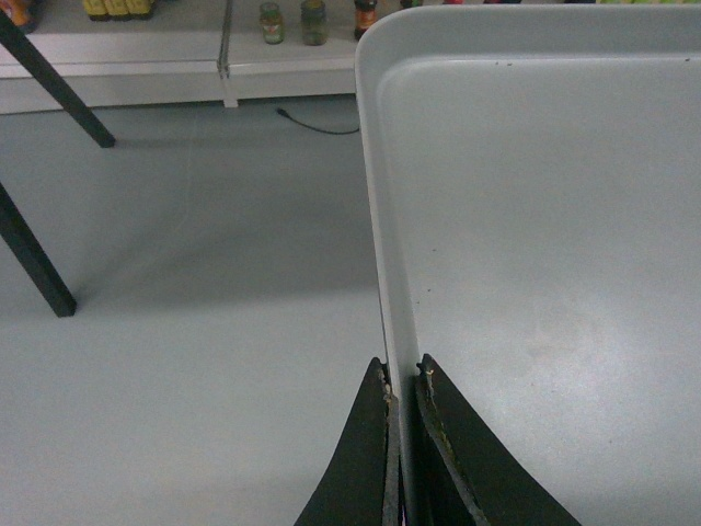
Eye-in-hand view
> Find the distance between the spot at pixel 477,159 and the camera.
5.7 inches.
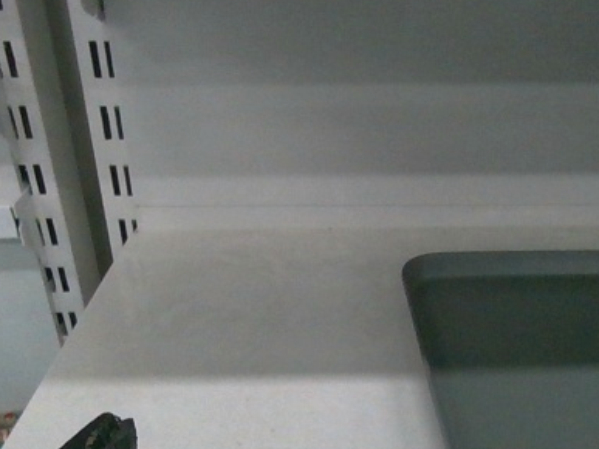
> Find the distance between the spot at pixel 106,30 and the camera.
19.3 inches.
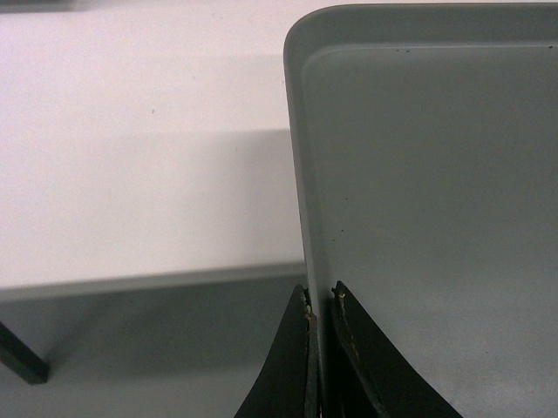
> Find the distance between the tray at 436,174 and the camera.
5.0 inches.
